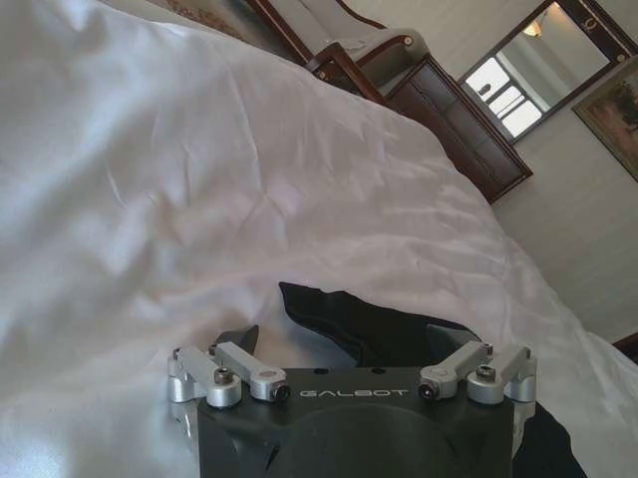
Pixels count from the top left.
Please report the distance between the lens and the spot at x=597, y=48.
about 2.80 meters
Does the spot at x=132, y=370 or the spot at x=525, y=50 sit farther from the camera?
the spot at x=525, y=50
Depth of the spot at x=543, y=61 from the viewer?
about 2.94 meters
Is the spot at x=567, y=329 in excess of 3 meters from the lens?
no
